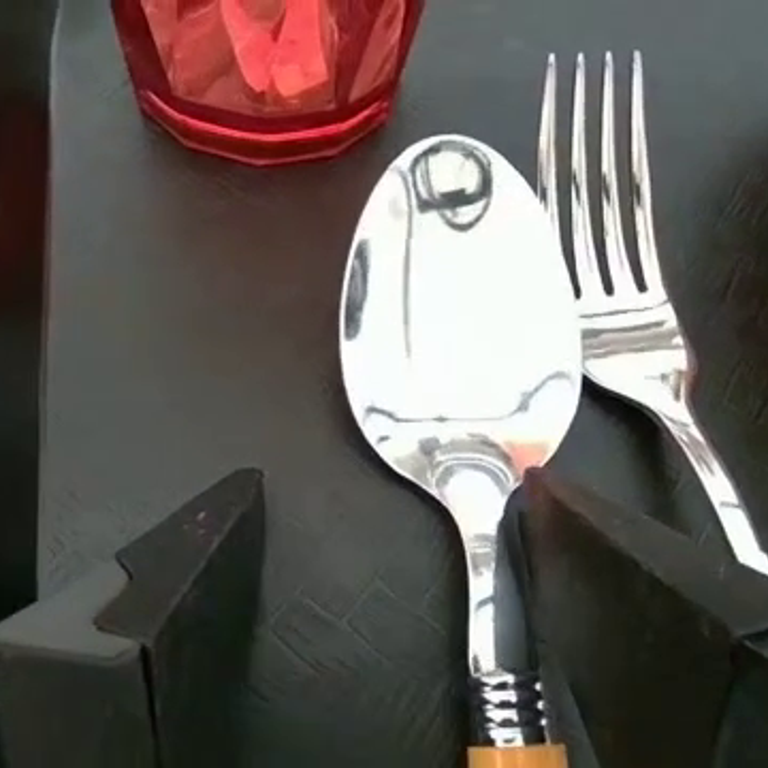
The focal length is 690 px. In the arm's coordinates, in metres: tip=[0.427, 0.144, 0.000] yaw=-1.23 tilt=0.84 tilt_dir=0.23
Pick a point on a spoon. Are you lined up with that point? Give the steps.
Spoon: pixel (459, 318)
Where the gripper would land if lowered straight down: (382, 525)
Offset right in the picture ≈ 0.011 m
Offset up in the picture ≈ 0.031 m
Picture right, in the arm's axes = (cos(yaw), sin(yaw)) = (cos(-1.23), sin(-1.23)) = (0.334, -0.942)
Picture up, in the arm's axes = (-sin(yaw), cos(yaw)) = (0.942, 0.334)
Move = offset right × picture right + offset up × picture up = 0.011 × (0.334, -0.942) + 0.031 × (0.942, 0.334) = (0.033, 0.000) m
Goal = tip + move = (0.427, 0.144) + (0.033, 0.000) = (0.460, 0.144) m
Length of the move = √(0.033² + 0.000²) = 0.033 m
Lined up (within 0.02 m)? 0.033 ≥ 0.02, so no
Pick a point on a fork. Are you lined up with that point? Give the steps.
Fork: pixel (643, 318)
Where the gripper would land if lowered straight down: (382, 525)
Offset right in the picture ≈ 0.050 m
Offset up in the picture ≈ 0.040 m
Picture right, in the arm's axes = (cos(yaw), sin(yaw)) = (cos(-1.23), sin(-1.23)) = (0.334, -0.942)
Picture up, in the arm's axes = (-sin(yaw), cos(yaw)) = (0.942, 0.334)
Move = offset right × picture right + offset up × picture up = 0.050 × (0.334, -0.942) + 0.040 × (0.942, 0.334) = (0.054, -0.034) m
Goal = tip + move = (0.427, 0.144) + (0.054, -0.034) = (0.481, 0.110) m
Length of the move = √(0.054² + (-0.034)²) = 0.064 m
Lined up (within 0.02 m)? 0.064 ≥ 0.02, so no
